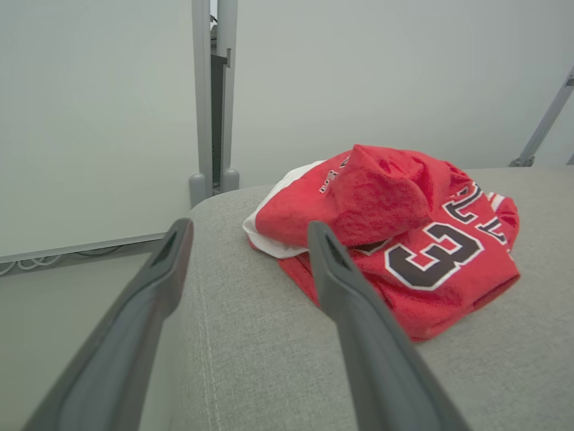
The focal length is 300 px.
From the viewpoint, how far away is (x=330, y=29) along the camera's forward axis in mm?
580

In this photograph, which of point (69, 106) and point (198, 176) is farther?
point (198, 176)

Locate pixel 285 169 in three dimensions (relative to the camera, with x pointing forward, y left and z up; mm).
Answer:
(752, 6, 117)

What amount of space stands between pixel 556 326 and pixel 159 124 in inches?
24.87

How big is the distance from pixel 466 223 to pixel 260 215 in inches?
6.63

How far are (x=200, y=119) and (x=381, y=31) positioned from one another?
0.420 meters

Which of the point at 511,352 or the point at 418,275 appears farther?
the point at 511,352

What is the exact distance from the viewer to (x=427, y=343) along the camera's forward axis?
24.5 cm

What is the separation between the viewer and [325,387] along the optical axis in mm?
210

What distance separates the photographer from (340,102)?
69.1 centimetres

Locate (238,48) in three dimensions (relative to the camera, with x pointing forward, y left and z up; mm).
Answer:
(536, 90, 313)

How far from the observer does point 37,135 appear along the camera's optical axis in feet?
1.550

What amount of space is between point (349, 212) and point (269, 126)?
0.494m

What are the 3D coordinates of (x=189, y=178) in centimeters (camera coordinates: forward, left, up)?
(65.1, 22.5, 8.6)

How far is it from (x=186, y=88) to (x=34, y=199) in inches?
15.10

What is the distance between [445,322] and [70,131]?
625 millimetres

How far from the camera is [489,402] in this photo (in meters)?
0.214

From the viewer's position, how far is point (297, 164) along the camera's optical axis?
756 millimetres

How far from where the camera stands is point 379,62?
66.7 centimetres

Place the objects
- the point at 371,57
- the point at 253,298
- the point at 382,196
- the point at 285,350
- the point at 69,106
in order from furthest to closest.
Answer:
the point at 371,57
the point at 69,106
the point at 253,298
the point at 285,350
the point at 382,196

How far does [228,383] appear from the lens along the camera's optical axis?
217 mm

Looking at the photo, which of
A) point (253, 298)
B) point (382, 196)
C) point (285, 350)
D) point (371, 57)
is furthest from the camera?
point (371, 57)

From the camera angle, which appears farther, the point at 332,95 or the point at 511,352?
the point at 332,95
